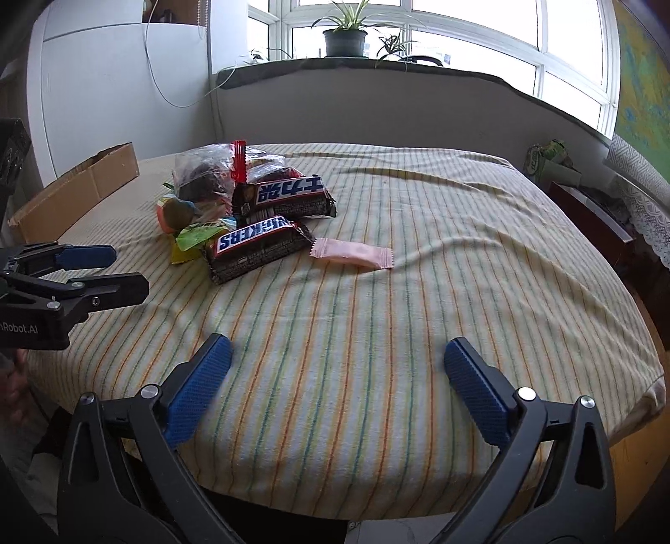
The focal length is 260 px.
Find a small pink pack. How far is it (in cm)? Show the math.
Location: (356, 254)
Edge pixels: (312, 246), (393, 260)
Size in pixels = √((393 − 312)² + (260 − 246)²) = 82 px
Real size ≈ 5.0 cm
Depth = focal length × real size ÷ size in pixels = 260 × 5.0 ÷ 82 = 15.9 cm
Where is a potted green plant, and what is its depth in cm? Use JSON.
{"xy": [340, 42], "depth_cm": 58.9}
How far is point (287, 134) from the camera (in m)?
0.75
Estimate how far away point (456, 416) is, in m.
0.08
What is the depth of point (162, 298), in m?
0.13
